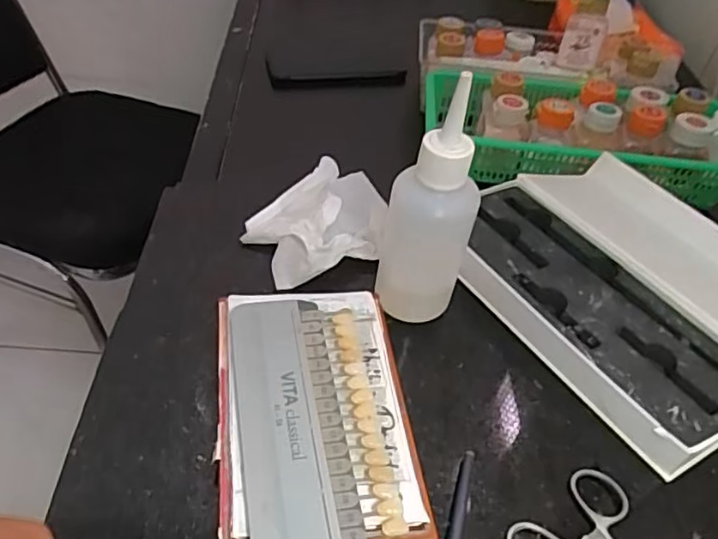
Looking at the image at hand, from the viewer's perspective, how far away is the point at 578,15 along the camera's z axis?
65.4 cm

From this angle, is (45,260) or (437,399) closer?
(437,399)

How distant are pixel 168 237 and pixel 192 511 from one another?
19.9cm

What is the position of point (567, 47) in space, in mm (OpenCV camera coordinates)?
(210, -222, 665)

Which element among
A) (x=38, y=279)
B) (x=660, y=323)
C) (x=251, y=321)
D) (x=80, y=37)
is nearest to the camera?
(x=251, y=321)

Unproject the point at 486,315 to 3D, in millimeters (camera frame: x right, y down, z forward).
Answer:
(78, 30, 380)

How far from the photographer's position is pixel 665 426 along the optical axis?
0.313 m

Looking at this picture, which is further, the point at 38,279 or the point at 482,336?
the point at 38,279

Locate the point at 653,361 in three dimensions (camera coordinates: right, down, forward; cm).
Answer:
(16.1, 5.3, 34.3)

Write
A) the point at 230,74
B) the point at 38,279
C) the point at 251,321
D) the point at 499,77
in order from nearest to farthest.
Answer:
the point at 251,321 → the point at 499,77 → the point at 230,74 → the point at 38,279

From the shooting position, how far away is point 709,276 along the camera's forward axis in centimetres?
44.7

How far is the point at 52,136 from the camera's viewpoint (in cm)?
107.5

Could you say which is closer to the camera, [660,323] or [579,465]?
[579,465]

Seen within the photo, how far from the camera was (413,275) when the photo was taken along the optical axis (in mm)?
348

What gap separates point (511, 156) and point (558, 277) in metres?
0.220

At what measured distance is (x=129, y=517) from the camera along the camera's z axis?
26.3 centimetres

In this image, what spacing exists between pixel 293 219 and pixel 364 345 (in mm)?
89

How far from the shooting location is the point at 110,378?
325 millimetres

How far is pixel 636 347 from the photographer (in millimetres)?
349

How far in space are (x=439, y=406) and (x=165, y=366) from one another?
0.513ft

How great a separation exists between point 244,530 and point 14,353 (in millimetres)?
1210

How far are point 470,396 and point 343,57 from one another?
0.814 metres

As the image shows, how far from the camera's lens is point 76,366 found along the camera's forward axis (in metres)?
1.262
